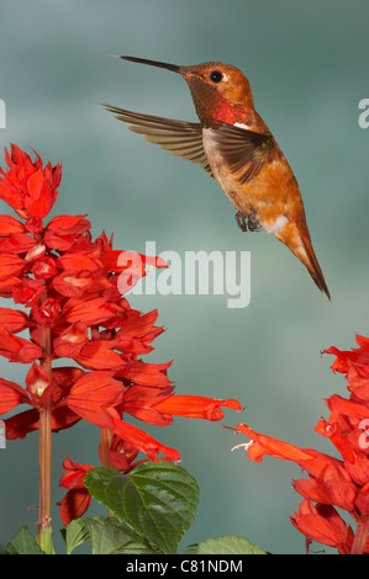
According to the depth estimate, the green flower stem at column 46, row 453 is 30 centimetres from the camera.
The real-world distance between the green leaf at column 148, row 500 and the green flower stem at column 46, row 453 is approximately 3 centimetres.
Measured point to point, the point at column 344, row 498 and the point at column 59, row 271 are 10 centimetres apart.
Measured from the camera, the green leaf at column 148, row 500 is 30 centimetres away.
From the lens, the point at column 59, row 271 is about 31 centimetres away.
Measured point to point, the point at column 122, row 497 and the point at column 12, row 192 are 9 centimetres apart.
